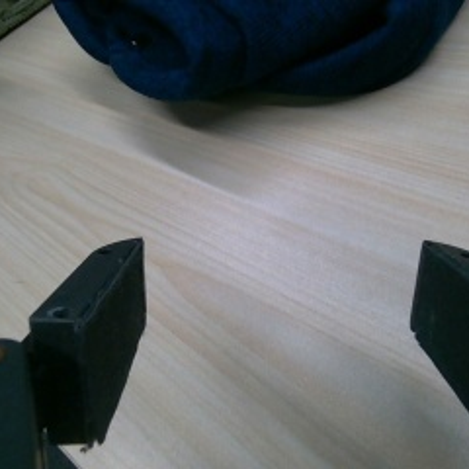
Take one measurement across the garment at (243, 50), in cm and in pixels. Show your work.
Real size ≈ 17.4 cm
Edges: (86, 50), (430, 50)
Size in the image = 430 - 86 = 344 px
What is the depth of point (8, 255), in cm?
19.3
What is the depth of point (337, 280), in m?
0.140
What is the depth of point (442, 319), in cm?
8.1
